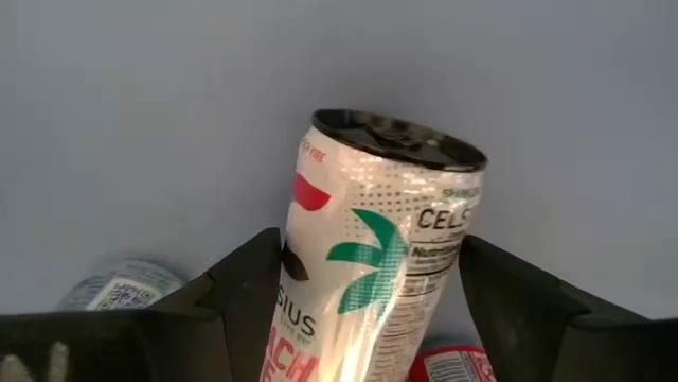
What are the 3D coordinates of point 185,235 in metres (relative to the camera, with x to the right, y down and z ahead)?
(-0.067, 0.018, 0.147)

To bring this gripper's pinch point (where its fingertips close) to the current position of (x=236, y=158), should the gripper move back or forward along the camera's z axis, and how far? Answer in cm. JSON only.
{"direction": "forward", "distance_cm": 2.6}

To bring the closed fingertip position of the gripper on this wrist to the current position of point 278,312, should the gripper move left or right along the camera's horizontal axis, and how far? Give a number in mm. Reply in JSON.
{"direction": "left", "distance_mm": 29}

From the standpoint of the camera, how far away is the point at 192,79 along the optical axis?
0.122 m

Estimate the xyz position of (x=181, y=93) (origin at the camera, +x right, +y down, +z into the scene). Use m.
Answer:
(-0.058, -0.036, 0.124)

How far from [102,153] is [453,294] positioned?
0.548 ft

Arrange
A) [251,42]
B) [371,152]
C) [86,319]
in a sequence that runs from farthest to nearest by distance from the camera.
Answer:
[251,42], [371,152], [86,319]

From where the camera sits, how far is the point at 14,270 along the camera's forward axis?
0.492 ft

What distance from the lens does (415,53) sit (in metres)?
0.123

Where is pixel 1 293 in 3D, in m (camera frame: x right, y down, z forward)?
(-0.154, 0.046, 0.155)

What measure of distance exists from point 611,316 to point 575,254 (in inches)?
4.80

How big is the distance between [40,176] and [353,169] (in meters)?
0.133

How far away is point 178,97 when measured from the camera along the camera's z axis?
0.125 m

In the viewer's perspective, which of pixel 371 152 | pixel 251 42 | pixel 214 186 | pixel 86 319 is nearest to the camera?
pixel 86 319

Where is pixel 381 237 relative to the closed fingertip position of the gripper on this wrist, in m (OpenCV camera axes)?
(-0.001, -0.008, -0.027)

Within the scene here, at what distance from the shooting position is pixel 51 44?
0.379ft

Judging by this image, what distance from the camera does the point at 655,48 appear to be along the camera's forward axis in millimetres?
127

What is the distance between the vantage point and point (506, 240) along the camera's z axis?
0.158m

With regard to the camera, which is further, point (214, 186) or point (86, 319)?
point (214, 186)

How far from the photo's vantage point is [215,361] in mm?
60

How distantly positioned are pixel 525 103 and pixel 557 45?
0.073 ft

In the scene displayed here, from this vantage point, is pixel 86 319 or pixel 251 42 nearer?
pixel 86 319

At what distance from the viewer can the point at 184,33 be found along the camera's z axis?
0.382 feet

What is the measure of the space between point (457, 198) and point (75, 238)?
156mm

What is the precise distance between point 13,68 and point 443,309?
0.202 m

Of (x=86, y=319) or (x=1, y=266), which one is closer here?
(x=86, y=319)

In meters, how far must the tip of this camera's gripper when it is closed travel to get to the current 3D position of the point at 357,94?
0.058
